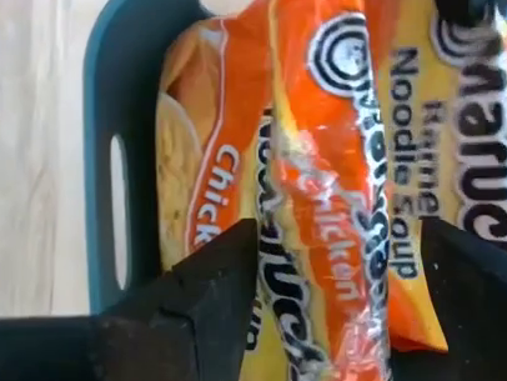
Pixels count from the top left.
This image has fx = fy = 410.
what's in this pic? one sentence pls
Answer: A close-up of a dark gripper at orange and yellow Maruchan chicken ramen packets in a dark teal bin.
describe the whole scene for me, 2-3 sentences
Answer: Shiny orange and yellow ramen noodle soup packets fill a dark teal bin with slots in its side, and one packet is up close between two dark gripper fingers. The bin sits on a light surface that looks like wood, visible on the left. The image is a bit blurry.
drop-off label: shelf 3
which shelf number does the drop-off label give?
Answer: Shelf 3
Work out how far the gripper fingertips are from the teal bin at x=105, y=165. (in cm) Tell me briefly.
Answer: Looks like 7 centimetres.
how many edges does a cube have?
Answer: 12 edges
